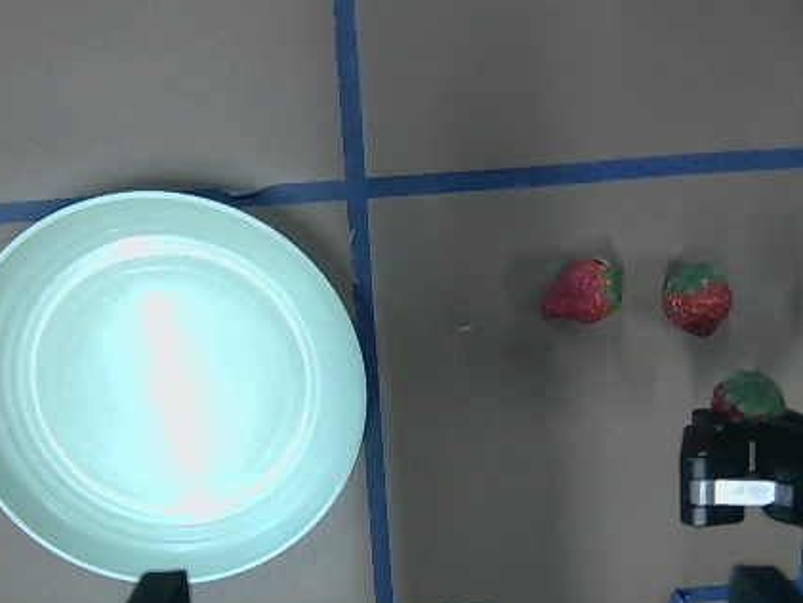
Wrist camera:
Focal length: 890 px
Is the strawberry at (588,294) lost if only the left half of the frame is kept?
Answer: Yes.
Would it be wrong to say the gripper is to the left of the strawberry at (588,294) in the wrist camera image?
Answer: No.
